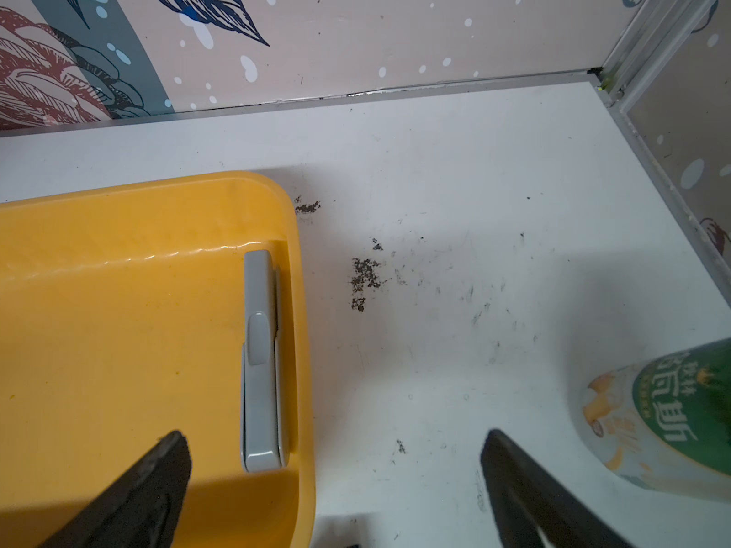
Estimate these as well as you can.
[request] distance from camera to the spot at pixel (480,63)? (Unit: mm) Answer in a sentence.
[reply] It's about 396 mm away.
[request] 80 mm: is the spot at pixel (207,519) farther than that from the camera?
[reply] yes
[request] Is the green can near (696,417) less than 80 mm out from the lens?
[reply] no
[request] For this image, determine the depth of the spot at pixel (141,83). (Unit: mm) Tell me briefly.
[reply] Roughly 352 mm.
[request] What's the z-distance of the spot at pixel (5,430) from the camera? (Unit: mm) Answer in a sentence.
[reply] It's about 204 mm away.
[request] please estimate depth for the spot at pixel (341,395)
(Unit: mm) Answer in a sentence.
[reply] I'd estimate 229 mm.
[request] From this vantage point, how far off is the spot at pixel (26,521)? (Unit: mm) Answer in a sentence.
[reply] It's 184 mm away.
